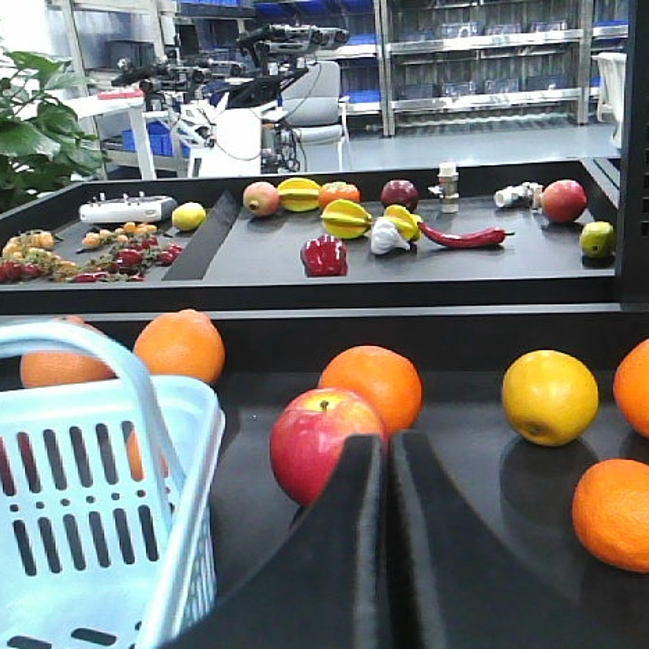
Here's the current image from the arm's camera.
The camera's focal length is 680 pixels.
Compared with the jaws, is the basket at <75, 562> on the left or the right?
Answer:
left
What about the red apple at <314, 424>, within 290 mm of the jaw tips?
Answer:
no
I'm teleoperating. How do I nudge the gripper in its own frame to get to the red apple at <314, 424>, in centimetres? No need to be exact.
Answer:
left 6 cm, down 20 cm and forward 37 cm
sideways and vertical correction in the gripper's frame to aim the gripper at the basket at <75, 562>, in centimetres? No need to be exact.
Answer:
left 22 cm and down 26 cm
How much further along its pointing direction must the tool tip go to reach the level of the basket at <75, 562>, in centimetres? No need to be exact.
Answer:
29 cm
